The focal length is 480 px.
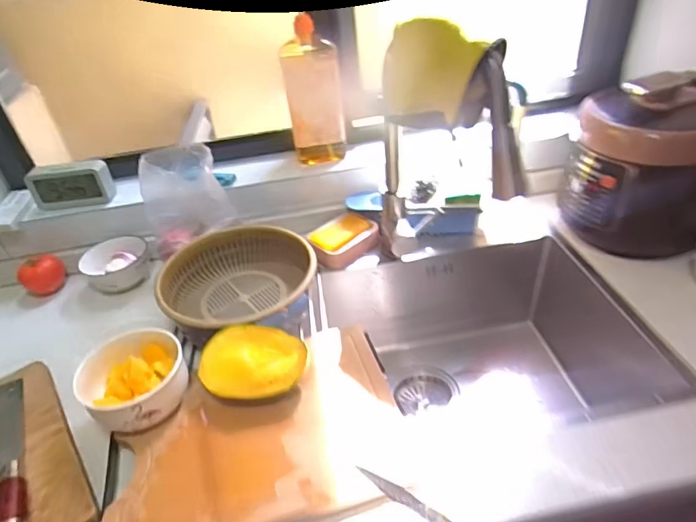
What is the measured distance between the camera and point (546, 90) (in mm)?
1108

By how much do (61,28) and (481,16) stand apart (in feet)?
4.901

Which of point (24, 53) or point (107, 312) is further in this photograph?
point (24, 53)

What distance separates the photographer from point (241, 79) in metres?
2.071

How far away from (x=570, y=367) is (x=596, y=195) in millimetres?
332

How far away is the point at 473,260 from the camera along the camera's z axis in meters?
0.924

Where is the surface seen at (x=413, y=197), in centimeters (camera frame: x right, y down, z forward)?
(11.8, -11.5, 87.7)

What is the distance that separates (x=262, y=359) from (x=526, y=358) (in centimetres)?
54.8

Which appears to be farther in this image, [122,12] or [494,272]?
[122,12]

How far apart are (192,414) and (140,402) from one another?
0.069m

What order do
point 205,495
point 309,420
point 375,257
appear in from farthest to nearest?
point 375,257 > point 309,420 > point 205,495

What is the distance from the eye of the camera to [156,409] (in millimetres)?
565

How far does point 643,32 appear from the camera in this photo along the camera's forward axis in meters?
0.970

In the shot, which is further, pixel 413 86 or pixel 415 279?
pixel 415 279

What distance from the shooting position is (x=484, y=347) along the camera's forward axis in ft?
3.080

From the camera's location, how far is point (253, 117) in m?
2.152

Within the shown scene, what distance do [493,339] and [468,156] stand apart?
1.197 ft

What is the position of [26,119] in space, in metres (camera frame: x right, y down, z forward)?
(-1.179, -0.521, 1.783)

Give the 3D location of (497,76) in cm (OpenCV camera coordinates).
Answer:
(17.7, -21.7, 57.1)

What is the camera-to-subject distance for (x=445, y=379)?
0.915 metres

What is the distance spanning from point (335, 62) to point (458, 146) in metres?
0.257

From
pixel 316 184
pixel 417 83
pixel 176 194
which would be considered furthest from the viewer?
pixel 316 184

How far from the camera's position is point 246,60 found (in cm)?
203.3
